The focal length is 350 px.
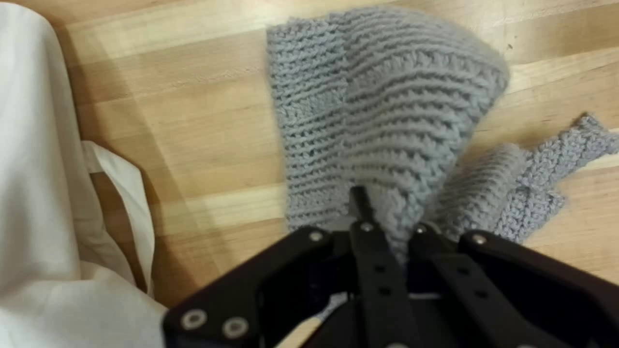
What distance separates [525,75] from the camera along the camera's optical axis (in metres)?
0.24

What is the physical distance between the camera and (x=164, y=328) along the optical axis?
7.8 cm

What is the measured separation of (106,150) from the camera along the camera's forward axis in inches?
9.95

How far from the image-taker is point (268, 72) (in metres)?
0.24

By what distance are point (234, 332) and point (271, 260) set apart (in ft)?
0.08

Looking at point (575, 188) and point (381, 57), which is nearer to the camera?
point (381, 57)

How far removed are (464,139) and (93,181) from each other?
0.26 m

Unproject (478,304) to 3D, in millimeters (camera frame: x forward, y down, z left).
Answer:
(83, 31, -39)

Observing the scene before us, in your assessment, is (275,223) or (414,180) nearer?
(414,180)

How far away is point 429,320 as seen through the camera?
3.40 inches

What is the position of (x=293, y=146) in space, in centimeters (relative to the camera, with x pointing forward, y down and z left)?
(24.2, -1.9, 1.1)

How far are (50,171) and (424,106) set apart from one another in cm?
22.0

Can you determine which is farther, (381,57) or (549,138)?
(549,138)

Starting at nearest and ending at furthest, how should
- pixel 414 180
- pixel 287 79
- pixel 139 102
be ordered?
1. pixel 414 180
2. pixel 287 79
3. pixel 139 102

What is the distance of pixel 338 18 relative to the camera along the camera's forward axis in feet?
0.70

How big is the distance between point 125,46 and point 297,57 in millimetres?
119

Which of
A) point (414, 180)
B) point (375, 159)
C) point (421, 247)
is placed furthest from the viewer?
point (375, 159)

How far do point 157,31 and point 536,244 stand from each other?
0.31 metres

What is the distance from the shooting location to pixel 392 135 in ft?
0.50

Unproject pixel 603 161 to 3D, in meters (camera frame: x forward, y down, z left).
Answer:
(0.252, -0.009, -0.208)

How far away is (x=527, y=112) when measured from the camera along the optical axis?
0.798 feet

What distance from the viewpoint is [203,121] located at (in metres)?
0.25

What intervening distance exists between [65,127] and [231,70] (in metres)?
0.12
